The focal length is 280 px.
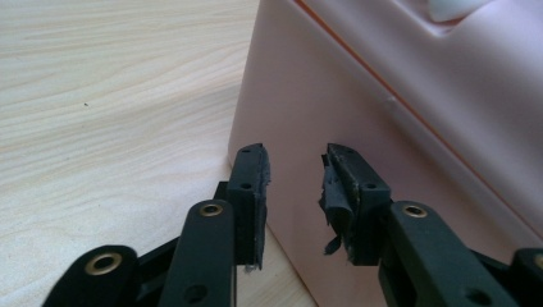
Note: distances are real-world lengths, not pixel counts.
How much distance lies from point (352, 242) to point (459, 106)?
5.1 cm

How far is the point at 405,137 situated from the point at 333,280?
8.7cm

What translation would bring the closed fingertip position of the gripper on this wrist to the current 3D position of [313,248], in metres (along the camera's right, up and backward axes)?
(0.013, -0.045, -0.038)

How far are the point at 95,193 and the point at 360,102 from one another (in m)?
0.158

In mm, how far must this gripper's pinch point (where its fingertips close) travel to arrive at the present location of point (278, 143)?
34

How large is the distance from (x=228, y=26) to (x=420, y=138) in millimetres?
280

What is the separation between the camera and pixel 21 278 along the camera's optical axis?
0.439ft

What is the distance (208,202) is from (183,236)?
13 millimetres

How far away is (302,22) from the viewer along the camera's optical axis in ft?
0.373

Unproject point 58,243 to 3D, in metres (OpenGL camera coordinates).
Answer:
(-0.113, -0.048, -0.146)

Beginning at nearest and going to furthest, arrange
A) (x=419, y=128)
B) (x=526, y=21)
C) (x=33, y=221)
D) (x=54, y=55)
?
(x=526, y=21)
(x=419, y=128)
(x=33, y=221)
(x=54, y=55)

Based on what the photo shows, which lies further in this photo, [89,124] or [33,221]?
[89,124]

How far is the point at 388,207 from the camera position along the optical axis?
75mm

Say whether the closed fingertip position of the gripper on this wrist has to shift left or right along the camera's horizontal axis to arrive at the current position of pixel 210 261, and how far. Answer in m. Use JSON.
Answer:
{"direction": "left", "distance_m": 0.022}

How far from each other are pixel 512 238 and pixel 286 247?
0.116 meters

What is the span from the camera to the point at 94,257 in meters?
0.059

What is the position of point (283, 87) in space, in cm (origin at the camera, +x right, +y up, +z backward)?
(0.5, 2.9, -12.1)

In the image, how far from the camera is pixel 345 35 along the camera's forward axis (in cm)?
10.1

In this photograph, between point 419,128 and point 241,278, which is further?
point 241,278

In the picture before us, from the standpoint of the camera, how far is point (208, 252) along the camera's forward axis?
0.057 metres

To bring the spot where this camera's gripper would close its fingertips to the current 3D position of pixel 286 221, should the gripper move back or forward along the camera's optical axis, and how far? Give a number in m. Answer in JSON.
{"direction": "forward", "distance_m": 0.051}

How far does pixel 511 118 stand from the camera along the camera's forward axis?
73 millimetres

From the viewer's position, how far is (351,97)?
0.354 feet

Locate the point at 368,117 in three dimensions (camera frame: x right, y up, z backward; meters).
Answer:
(0.037, 0.014, -0.105)

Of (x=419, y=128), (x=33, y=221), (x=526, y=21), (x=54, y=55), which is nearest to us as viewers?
(x=526, y=21)

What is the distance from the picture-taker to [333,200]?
0.083 metres
